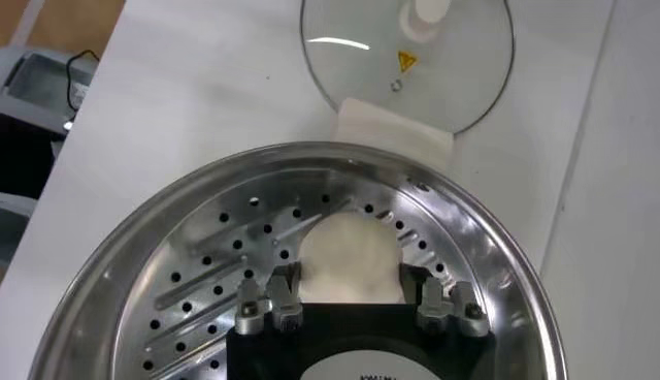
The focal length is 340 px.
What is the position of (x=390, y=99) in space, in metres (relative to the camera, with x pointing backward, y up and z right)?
(-0.432, 0.117, 0.072)

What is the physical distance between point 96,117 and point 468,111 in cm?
45.7

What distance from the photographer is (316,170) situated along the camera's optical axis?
257 millimetres

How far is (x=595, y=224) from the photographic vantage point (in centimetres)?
45.6

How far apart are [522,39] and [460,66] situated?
0.338 feet

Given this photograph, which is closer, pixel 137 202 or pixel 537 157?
pixel 137 202

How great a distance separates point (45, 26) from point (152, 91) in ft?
3.306

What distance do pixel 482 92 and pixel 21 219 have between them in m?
1.055

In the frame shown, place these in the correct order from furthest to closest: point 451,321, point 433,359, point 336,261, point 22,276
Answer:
point 22,276 → point 336,261 → point 451,321 → point 433,359

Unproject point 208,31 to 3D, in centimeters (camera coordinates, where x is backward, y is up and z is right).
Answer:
(-41.0, 19.5, -15.3)

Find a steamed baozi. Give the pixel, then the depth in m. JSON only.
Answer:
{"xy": [350, 261], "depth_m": 0.222}

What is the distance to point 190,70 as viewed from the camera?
0.404 metres

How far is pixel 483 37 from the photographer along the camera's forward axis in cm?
45.6

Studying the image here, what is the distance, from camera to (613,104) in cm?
47.3

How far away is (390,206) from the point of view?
262 mm

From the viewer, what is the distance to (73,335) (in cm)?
18.3

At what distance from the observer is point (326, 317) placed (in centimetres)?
15.7

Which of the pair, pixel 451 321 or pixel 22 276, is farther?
pixel 22 276
